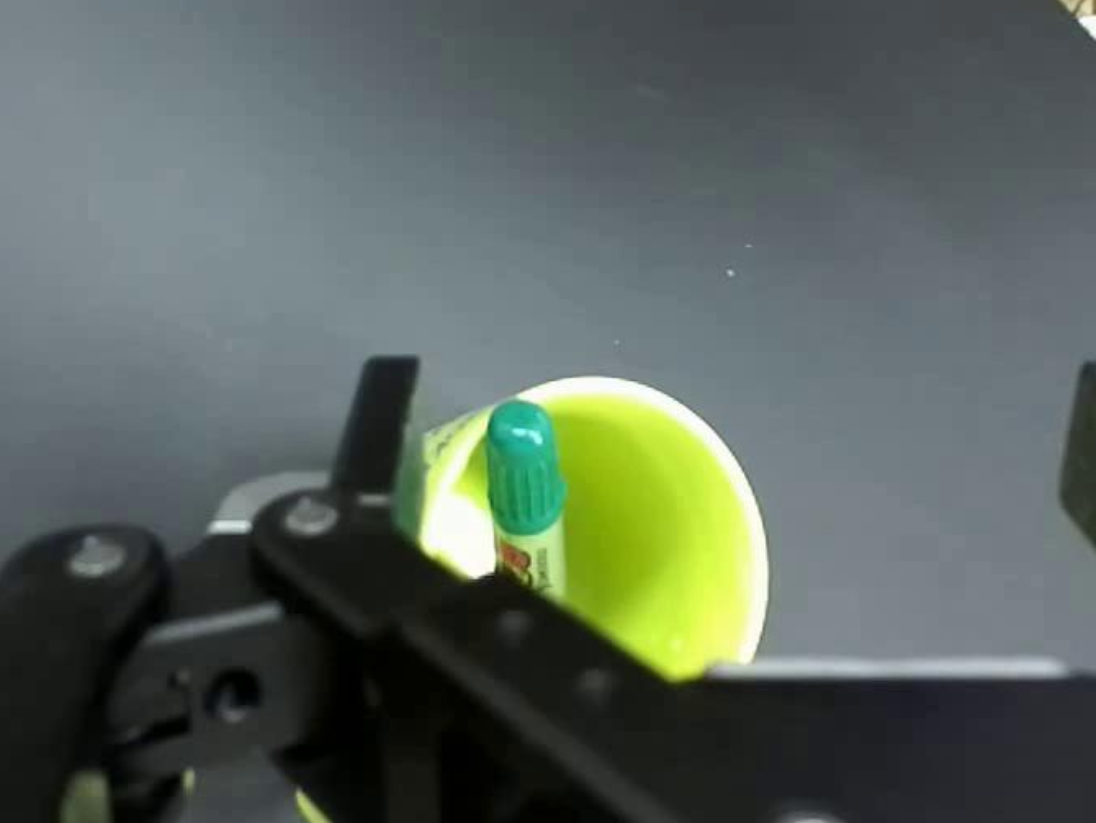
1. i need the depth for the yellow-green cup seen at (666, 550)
approx. 310 mm
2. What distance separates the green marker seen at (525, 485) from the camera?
approx. 257 mm
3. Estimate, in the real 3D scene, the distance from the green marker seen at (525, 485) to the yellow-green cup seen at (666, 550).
approx. 69 mm
